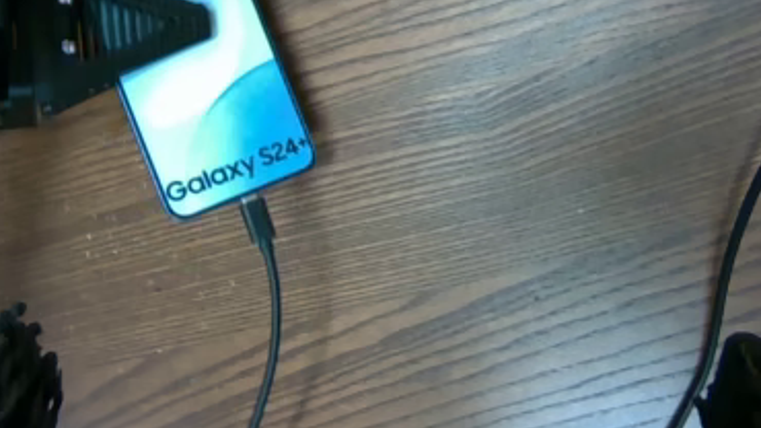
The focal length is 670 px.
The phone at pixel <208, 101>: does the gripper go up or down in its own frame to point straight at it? down
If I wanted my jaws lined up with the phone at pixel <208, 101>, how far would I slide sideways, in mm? left 91 mm
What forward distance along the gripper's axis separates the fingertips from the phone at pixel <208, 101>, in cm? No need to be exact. 23 cm
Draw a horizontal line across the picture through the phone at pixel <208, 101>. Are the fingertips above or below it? below
